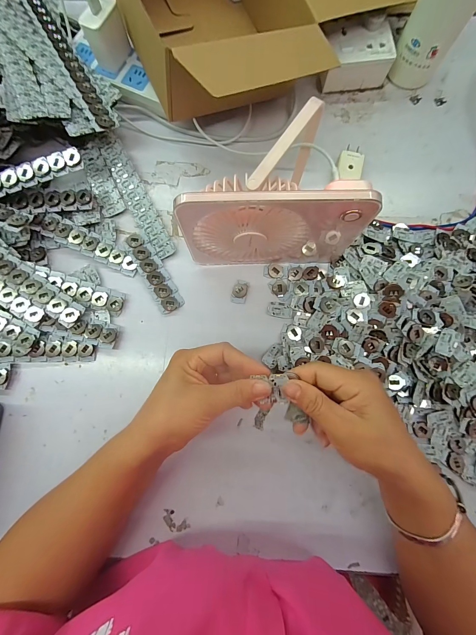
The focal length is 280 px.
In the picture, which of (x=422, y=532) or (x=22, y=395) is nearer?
(x=422, y=532)

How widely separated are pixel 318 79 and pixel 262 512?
1.861ft

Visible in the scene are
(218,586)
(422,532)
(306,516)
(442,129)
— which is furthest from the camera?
(442,129)

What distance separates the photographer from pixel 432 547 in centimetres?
23.2

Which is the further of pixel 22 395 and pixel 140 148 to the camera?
pixel 140 148

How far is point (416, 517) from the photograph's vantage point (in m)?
0.230

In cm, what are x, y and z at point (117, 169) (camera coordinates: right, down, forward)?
(-16.0, -19.7, 36.7)

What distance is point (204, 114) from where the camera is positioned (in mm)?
361

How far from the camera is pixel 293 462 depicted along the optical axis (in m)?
0.310

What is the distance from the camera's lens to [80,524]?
0.233 metres

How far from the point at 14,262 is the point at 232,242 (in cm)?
25.3

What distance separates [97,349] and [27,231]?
171 mm

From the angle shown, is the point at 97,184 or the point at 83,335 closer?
the point at 83,335

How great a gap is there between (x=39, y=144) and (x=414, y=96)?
1.731ft

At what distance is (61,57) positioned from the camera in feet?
1.121

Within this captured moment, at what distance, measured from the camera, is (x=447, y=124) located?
0.385m

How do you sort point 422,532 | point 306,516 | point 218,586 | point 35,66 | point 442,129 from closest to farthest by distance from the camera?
point 218,586, point 422,532, point 306,516, point 35,66, point 442,129

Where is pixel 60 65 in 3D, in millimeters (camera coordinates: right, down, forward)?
(-218, -311, 340)

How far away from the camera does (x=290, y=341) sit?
328mm

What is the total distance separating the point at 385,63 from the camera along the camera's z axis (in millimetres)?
367

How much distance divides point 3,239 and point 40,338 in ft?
0.414

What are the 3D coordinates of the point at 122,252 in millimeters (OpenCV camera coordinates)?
(-144, -81, 342)

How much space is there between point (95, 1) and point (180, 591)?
57.2 cm
